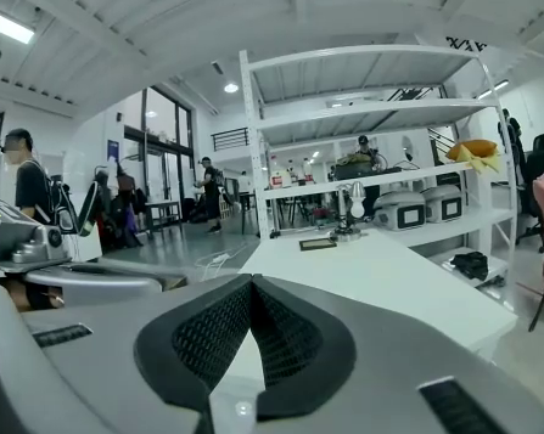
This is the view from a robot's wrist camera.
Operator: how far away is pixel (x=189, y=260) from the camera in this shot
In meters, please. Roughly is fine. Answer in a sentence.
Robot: Pixel (x=189, y=260) lies at roughly 2.1 meters from the camera.
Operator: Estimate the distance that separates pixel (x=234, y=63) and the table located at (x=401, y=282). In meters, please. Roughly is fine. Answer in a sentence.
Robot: The distance separating pixel (x=234, y=63) and the table located at (x=401, y=282) is roughly 5.3 meters.
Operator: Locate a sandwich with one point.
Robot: I don't see a sandwich.
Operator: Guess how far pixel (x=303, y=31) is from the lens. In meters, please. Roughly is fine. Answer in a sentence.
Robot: The camera is separated from pixel (x=303, y=31) by 1.3 meters.
